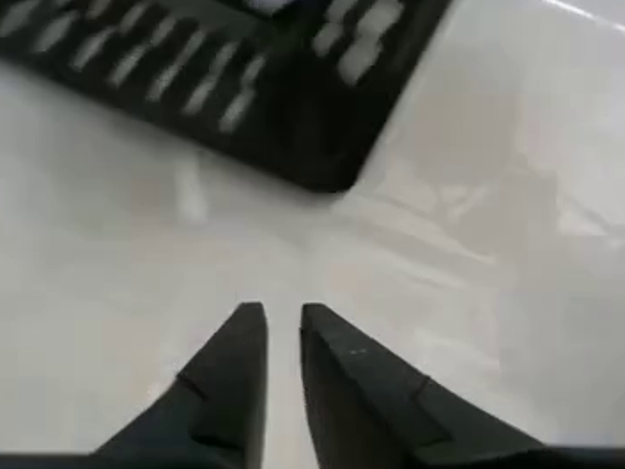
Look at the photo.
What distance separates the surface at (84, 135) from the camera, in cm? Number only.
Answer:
14.6
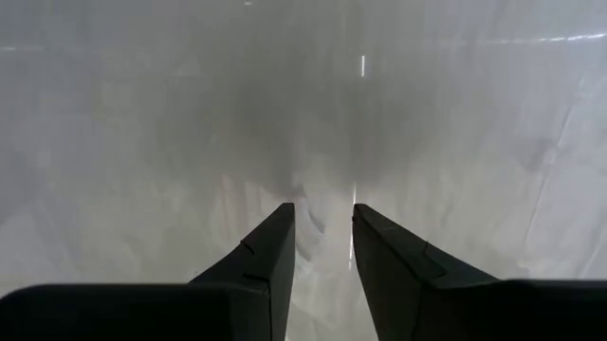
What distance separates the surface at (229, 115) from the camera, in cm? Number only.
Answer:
10.7
